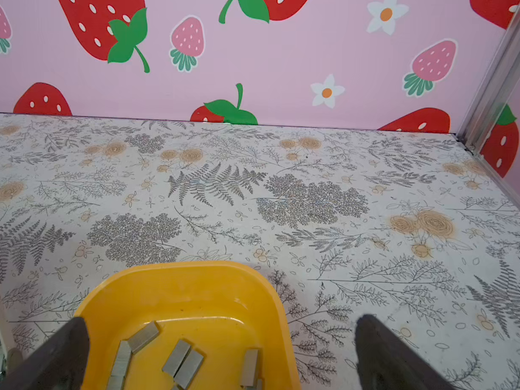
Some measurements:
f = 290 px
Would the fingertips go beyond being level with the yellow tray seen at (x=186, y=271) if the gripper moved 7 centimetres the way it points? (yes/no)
no
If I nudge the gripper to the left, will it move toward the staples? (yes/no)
yes
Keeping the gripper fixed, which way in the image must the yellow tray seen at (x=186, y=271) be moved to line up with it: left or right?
right
